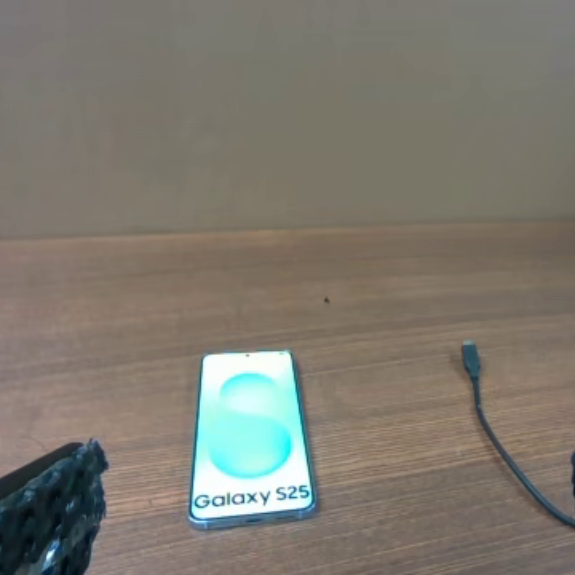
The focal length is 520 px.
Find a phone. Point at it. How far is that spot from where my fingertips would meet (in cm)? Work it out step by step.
Where the fingertips would meet: at (343, 472), depth ≈ 9.5 cm
Phone: at (249, 487), depth ≈ 29.2 cm
Forward = object depth − fingertip depth = 29.2 − 9.5 = 19.7 cm
Right of the fingertips ≈ -5.5 cm
Down from the fingertips ≈ 7.9 cm
Straight-line distance = √(forward² + right² + down²) = √(19.7² + (-5.5)² + 7.9²) = 21.9 cm
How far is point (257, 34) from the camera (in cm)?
52.3
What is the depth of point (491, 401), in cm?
38.2
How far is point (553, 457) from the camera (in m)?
0.338
